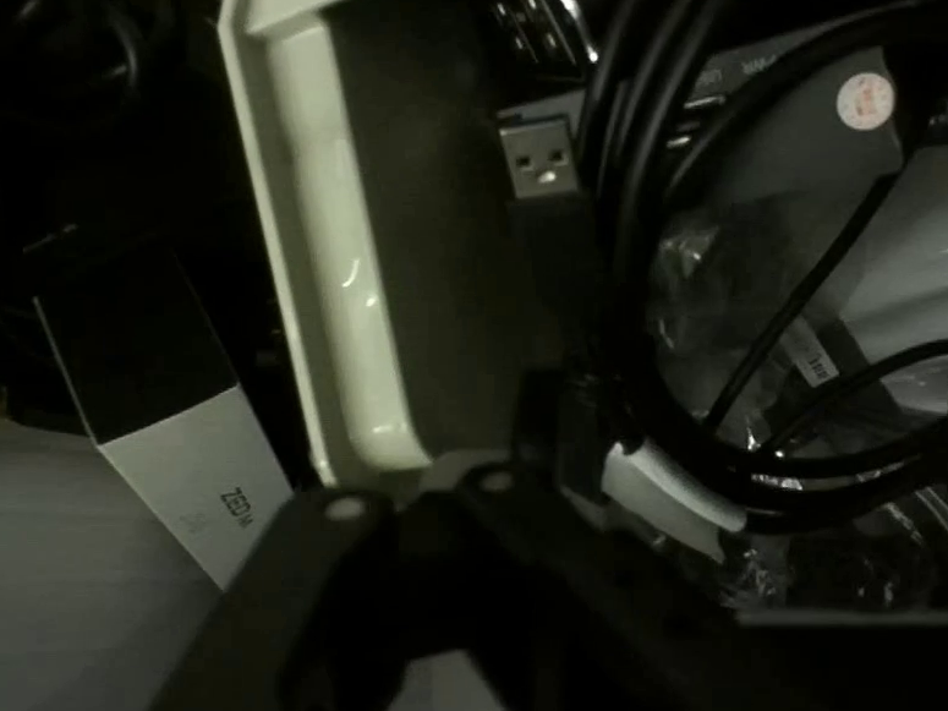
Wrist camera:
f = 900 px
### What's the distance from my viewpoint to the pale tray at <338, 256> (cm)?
Depth: 17.6 cm.

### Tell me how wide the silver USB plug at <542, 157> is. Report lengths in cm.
Looks like 1.3 cm.

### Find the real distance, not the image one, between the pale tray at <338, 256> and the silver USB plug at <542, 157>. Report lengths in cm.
Somewhere around 4.4 cm.

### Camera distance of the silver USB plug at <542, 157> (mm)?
I'd estimate 175 mm.

